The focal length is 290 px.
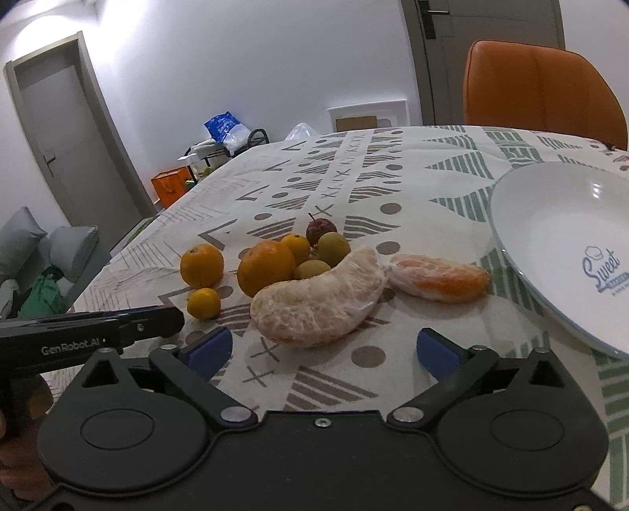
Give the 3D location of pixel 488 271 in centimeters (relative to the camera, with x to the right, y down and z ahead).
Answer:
(11.4, 0.8, 17.8)

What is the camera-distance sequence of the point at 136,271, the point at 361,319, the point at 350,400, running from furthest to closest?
the point at 136,271, the point at 361,319, the point at 350,400

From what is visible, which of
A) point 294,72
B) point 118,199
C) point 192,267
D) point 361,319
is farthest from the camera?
point 118,199

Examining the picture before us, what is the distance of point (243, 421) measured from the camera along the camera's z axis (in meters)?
0.053

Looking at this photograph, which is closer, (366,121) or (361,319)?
(361,319)

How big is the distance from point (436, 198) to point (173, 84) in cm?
231.8

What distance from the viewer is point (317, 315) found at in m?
0.168

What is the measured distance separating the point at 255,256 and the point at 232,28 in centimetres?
194.3

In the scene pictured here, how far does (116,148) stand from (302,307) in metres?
2.816

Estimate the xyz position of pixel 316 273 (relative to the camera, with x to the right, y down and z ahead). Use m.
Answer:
(-0.004, 0.009, 0.194)

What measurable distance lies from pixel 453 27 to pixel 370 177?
1476mm

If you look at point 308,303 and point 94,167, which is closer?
point 308,303

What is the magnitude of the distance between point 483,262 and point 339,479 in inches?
7.41

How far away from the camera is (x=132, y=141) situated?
215.8 centimetres

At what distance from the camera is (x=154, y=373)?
7.3 centimetres

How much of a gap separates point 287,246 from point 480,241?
14.9 centimetres

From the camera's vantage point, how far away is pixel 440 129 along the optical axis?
0.406 meters

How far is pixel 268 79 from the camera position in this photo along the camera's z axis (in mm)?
1576

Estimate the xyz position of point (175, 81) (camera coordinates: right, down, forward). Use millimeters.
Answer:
(-1116, -1352, 1711)

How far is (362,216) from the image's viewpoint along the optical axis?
0.848ft

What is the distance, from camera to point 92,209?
1967mm

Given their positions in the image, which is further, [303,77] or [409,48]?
[303,77]

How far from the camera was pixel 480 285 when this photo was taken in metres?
0.162
